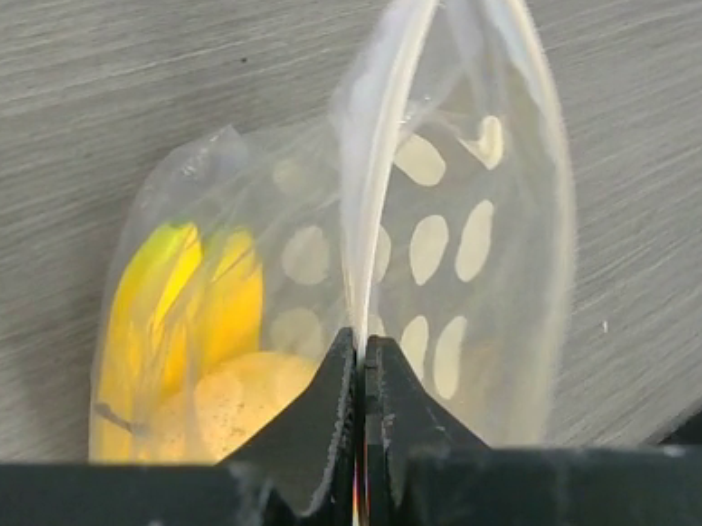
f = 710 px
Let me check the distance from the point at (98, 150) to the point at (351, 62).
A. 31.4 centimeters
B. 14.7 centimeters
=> B
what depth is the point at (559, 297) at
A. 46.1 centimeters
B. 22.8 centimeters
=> A
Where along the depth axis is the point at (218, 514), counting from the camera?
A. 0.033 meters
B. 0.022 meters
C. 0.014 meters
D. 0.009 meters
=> A
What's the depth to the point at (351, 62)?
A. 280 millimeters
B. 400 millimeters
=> B
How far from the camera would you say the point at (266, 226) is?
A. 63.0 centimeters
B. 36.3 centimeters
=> B
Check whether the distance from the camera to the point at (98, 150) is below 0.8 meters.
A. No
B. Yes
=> B
